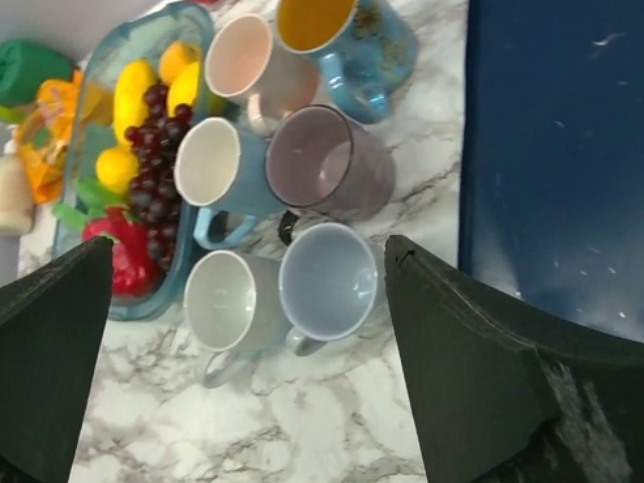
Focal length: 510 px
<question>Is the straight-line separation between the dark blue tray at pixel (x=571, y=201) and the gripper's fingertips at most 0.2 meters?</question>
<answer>no</answer>
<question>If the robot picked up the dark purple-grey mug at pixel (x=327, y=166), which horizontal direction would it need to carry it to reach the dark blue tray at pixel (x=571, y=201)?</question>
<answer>right</answer>
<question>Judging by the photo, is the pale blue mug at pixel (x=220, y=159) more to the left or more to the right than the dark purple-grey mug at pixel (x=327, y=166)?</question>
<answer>left</answer>
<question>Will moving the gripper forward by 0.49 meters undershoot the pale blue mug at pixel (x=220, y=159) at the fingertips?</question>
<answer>no</answer>
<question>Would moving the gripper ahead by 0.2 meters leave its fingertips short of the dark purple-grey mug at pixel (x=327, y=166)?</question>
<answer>yes</answer>
